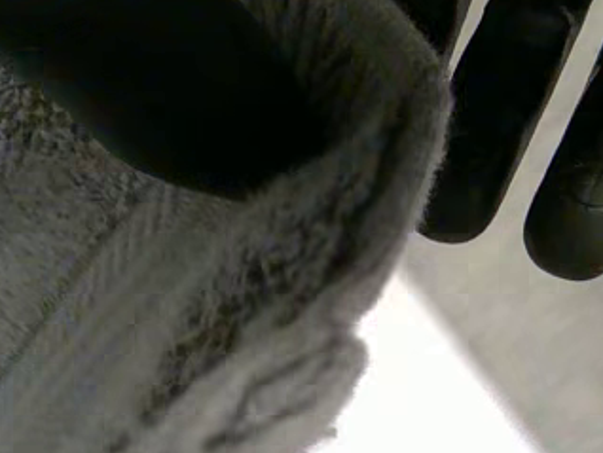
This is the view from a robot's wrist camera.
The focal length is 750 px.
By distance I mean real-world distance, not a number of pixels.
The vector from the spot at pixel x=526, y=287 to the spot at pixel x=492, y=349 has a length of 7 cm.
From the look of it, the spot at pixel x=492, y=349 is 73 cm from the camera.
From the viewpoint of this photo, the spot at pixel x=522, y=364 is 71 cm away.
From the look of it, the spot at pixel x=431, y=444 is 61 cm from the camera.
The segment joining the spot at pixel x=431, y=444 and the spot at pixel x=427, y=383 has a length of 7 cm.
